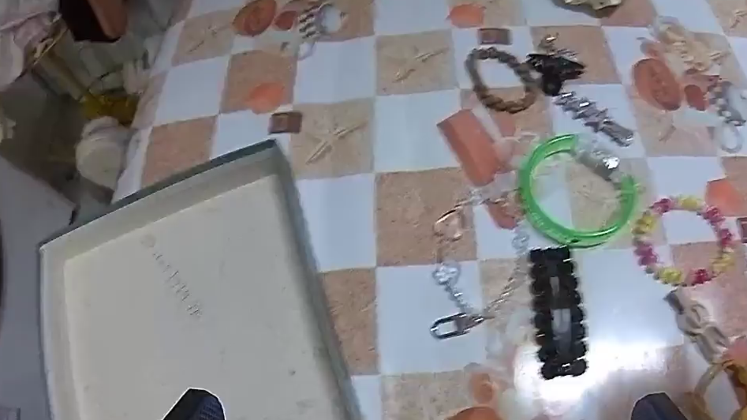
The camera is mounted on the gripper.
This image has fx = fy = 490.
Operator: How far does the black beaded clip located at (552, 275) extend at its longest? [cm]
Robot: 7.9 centimetres
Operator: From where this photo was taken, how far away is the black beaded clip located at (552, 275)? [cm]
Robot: 29.3 centimetres
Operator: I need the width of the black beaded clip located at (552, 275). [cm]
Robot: 3.0 centimetres
